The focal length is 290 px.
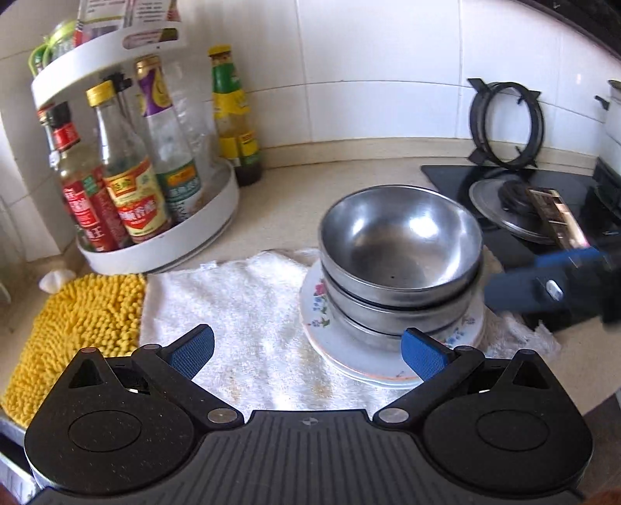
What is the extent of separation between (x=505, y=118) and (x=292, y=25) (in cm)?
51.2

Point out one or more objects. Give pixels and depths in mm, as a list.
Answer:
- towel (241,310): 298 mm
- steel bowls (401,248): 209 mm
- floral plates (316,306): 254 mm

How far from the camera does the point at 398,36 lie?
407 mm

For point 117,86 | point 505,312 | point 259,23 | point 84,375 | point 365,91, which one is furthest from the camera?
point 365,91

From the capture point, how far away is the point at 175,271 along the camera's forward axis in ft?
1.159

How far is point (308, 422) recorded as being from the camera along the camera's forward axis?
0.189ft

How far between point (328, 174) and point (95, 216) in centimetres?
40.8

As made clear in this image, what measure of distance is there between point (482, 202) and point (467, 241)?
0.979ft

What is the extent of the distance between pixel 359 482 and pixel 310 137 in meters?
0.590

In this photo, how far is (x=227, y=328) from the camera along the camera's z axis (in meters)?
0.281

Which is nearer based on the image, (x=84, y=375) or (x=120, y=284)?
(x=84, y=375)

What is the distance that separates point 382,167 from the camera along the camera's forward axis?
53.8cm

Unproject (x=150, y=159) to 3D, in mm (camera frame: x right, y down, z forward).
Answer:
(-201, -130, 308)

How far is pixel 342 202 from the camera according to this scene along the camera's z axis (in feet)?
0.687

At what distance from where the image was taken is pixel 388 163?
0.551 meters

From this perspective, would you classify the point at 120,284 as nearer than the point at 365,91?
Yes

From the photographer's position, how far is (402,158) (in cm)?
56.8

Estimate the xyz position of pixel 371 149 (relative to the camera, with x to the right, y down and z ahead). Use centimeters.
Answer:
(12.8, -23.3, 55.7)
